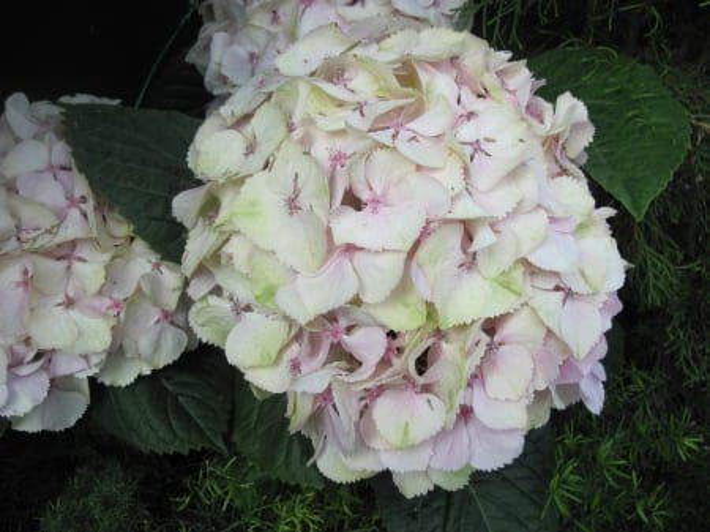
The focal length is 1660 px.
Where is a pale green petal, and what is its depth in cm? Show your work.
Location: (379, 226)
Edge pixels: (332, 229), (423, 224)
Size in pixels = √((423 − 332)² + (229 − 224)²) = 91 px
True size ≈ 3.4 cm
Depth = focal length × true size / size in pixels = 1660 × 3.4 / 91 = 62.0 cm
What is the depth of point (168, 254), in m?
0.713
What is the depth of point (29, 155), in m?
0.717
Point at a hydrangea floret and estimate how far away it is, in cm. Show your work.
Location: (401, 251)
Edge pixels: (292, 48), (515, 455)
Size in pixels = √((515 − 292)² + (455 − 48)²) = 464 px
True size ≈ 17.7 cm
Depth = focal length × true size / size in pixels = 1660 × 17.7 / 464 = 63.3 cm
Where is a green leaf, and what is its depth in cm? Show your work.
Location: (622, 120)
Edge pixels: (573, 49), (665, 187)
Size in pixels = √((665 − 573)² + (187 − 49)²) = 166 px
True size ≈ 6.7 cm
Depth = focal length × true size / size in pixels = 1660 × 6.7 / 166 = 67.0 cm
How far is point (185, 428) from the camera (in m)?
0.763
